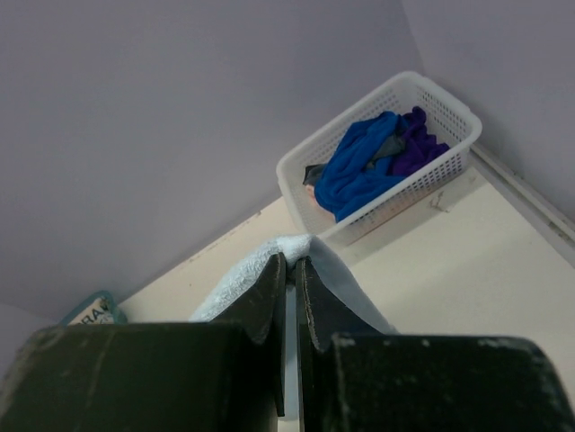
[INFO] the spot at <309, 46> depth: 0.672 metres
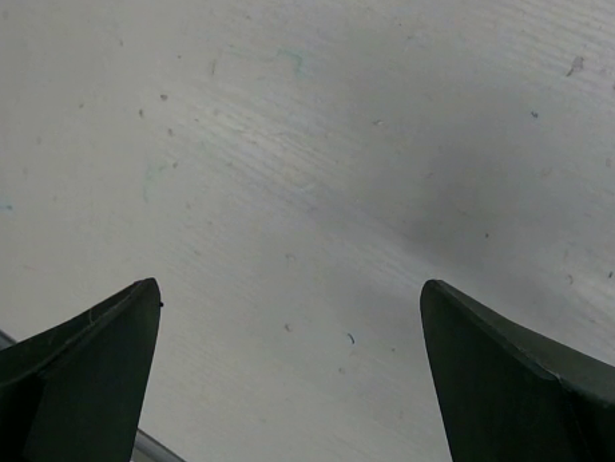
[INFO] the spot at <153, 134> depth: 0.249 metres
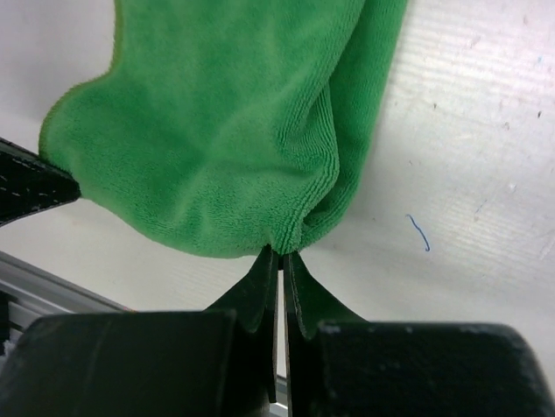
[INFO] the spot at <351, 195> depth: 0.177 metres
